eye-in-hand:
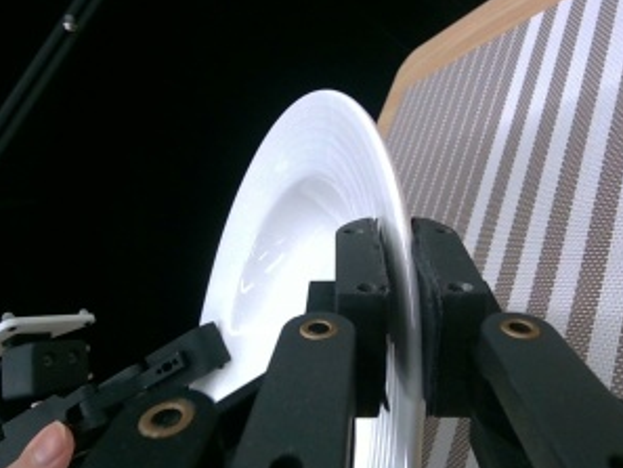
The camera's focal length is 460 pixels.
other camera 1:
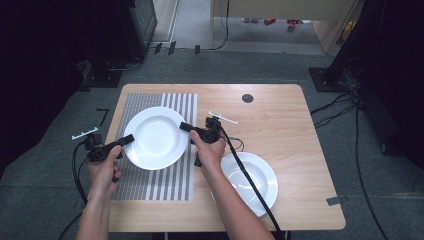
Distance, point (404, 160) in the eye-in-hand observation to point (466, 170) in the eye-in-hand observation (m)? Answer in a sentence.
The distance from point (404, 160) in the eye-in-hand observation to point (466, 170) in the eye-in-hand observation is 0.092 m.

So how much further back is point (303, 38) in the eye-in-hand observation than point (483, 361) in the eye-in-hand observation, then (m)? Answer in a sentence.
Point (303, 38) in the eye-in-hand observation sits deeper in the scene than point (483, 361) in the eye-in-hand observation, by 1.052 m.

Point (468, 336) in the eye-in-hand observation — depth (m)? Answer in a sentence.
Point (468, 336) in the eye-in-hand observation sits 0.073 m from the camera.

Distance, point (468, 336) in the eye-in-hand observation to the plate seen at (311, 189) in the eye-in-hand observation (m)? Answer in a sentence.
Between point (468, 336) in the eye-in-hand observation and the plate seen at (311, 189) in the eye-in-hand observation, the distance is 0.129 m.

